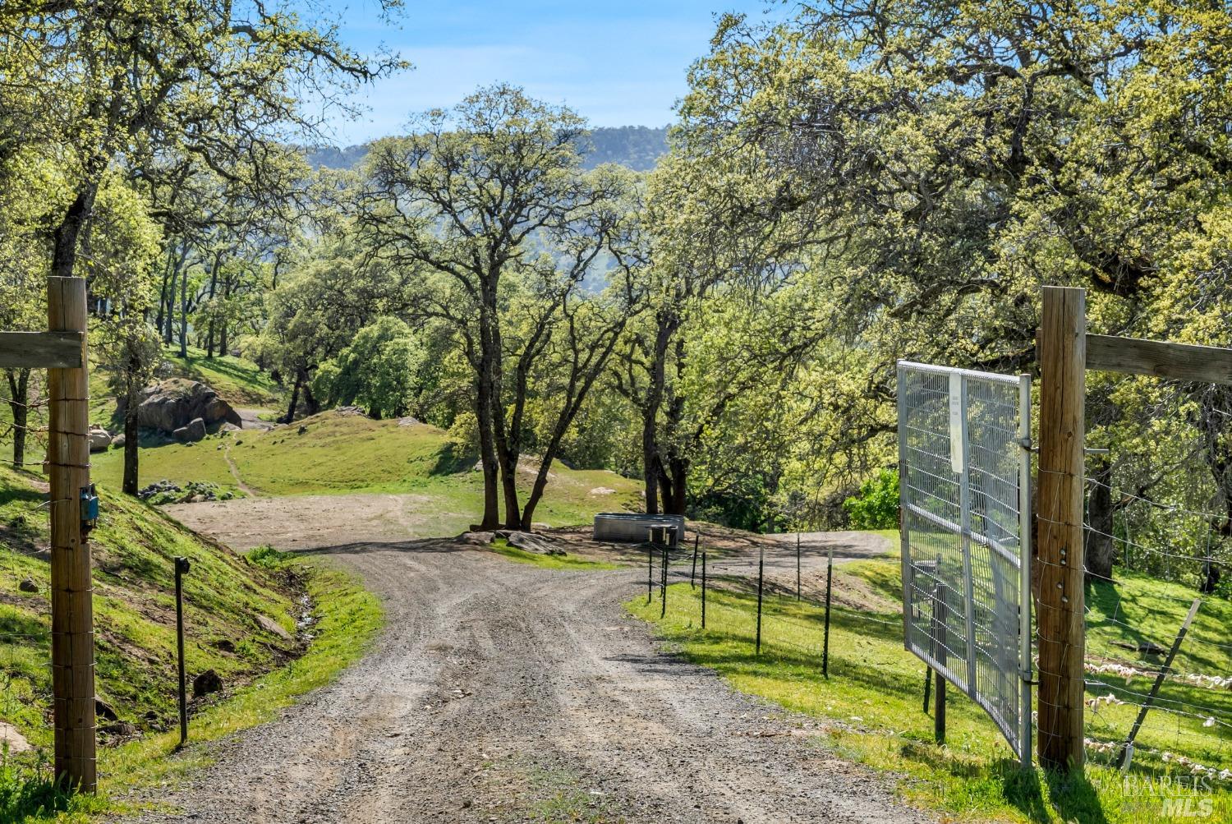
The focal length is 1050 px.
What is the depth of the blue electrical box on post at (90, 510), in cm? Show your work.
Opposite edges: (89, 484), (89, 530)
Physical size ~ 34.8 cm
Size in pixels = 530 - 484 = 46 px
Distance from the camera = focal length * physical size / size in pixels = 1050 * 34.8 / 46 = 794.3 cm
